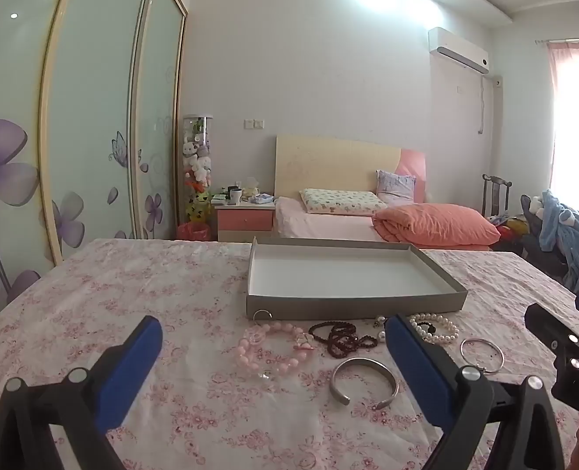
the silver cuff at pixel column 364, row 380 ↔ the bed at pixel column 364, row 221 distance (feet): 6
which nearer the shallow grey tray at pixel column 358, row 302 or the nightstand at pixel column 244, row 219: shallow grey tray
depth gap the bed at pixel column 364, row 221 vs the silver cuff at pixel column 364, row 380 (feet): 5
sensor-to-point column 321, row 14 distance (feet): 6
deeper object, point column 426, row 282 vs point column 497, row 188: point column 497, row 188
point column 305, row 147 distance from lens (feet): 7
